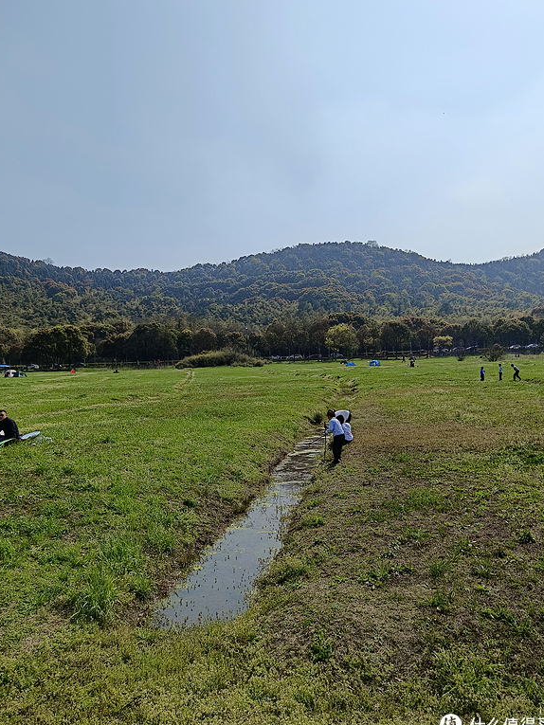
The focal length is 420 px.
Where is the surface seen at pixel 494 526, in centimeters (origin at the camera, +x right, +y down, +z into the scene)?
(553, 412, 1047)

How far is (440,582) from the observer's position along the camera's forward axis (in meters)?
8.44

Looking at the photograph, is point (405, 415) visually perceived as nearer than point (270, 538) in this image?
No

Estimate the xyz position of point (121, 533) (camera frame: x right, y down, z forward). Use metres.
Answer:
(-4.15, 4.76, 11.68)

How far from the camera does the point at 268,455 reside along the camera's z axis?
21.2 m

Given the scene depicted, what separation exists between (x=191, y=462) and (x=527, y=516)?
12.1m

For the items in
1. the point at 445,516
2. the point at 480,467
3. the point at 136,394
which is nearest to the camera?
the point at 445,516

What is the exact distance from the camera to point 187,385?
53.7m

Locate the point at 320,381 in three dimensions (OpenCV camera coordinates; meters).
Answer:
(6.41, 2.68, 55.43)

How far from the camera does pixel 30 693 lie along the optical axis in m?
6.22

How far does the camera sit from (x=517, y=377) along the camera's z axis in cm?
4603

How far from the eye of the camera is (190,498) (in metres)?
14.7

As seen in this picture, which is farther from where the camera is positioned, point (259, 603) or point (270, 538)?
point (270, 538)

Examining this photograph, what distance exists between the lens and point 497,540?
32.0 feet

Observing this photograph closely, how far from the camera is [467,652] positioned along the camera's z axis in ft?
21.2

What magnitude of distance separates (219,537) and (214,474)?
4056 millimetres

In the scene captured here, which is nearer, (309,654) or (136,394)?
(309,654)

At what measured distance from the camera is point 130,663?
23.1ft

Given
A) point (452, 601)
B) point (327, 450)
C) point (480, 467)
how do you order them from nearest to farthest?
point (452, 601) < point (480, 467) < point (327, 450)

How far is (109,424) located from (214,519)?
13.9 metres

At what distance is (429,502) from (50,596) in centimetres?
1008

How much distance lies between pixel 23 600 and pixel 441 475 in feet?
42.2

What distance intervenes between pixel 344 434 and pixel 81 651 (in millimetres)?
13446
